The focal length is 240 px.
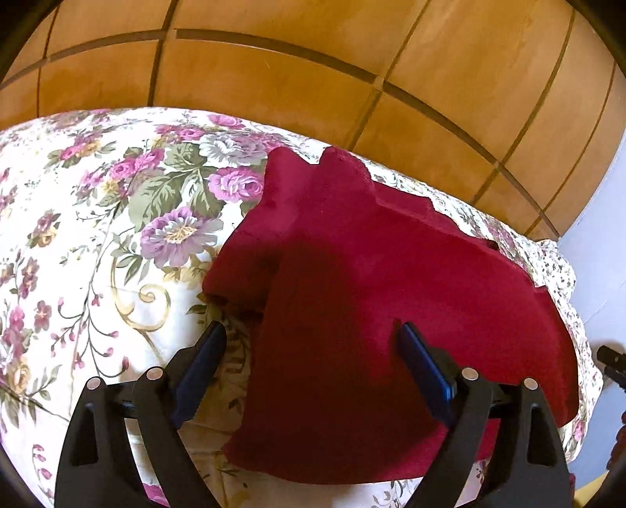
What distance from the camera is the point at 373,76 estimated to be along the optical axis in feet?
1.075

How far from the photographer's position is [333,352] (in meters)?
0.108

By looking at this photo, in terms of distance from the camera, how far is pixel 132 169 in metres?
0.165

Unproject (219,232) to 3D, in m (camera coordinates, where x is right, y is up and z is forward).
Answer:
(-0.066, 0.020, 0.161)

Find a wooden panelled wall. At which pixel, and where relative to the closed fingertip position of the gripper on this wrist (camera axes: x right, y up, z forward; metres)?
(313,78), offset (0.001, 0.349, 0.199)

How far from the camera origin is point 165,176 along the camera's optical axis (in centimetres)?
17.4

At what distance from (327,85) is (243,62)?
15.3 centimetres

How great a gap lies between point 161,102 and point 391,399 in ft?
1.754

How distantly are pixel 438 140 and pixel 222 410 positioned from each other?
0.563 meters

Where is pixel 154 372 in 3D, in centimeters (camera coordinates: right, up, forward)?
(-5.6, -3.9, 6.5)

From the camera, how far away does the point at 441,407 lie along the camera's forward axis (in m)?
0.065

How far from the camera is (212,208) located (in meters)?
0.173

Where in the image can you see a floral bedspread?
(98, 242)

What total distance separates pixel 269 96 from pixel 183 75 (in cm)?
16.9

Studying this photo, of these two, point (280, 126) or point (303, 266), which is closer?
point (303, 266)

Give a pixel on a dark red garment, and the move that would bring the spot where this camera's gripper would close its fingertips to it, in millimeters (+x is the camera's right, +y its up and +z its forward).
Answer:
(391, 305), offset (47, 8, 7)

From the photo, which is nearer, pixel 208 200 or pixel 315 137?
pixel 208 200

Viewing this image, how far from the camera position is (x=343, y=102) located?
36.7 cm

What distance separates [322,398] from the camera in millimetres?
96

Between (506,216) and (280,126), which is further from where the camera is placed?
(506,216)
